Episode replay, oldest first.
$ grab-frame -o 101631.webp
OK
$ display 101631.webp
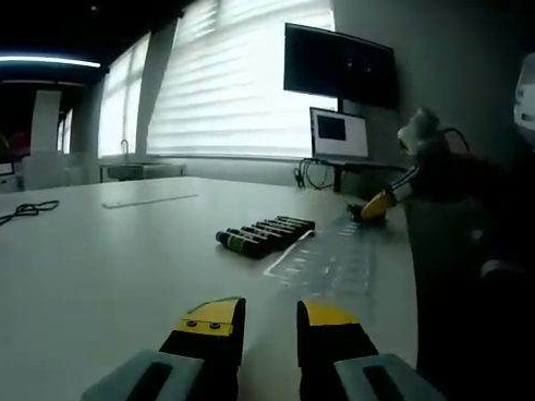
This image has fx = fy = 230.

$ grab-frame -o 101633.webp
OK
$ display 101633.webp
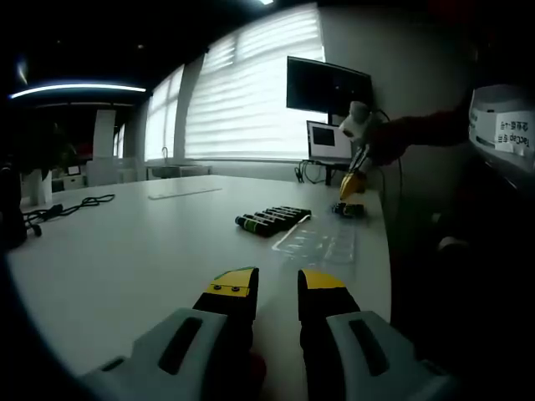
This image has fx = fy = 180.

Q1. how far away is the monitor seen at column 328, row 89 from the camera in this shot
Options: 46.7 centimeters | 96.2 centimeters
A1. 96.2 centimeters

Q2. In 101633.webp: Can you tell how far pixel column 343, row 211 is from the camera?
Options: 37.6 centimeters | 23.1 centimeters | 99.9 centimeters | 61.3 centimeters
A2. 37.6 centimeters

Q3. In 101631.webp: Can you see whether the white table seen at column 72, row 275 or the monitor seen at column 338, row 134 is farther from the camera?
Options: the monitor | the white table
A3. the monitor

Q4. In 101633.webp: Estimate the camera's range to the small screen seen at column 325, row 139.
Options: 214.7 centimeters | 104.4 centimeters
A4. 104.4 centimeters

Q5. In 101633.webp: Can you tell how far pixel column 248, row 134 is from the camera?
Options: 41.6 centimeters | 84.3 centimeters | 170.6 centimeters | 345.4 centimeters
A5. 170.6 centimeters

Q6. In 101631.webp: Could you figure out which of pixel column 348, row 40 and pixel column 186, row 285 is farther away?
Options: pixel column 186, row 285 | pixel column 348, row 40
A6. pixel column 348, row 40

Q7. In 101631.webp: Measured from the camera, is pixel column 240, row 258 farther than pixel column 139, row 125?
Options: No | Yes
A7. No

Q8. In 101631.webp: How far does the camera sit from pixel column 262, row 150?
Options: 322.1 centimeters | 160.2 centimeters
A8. 160.2 centimeters

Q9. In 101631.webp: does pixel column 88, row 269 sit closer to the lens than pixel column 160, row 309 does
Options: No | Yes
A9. No

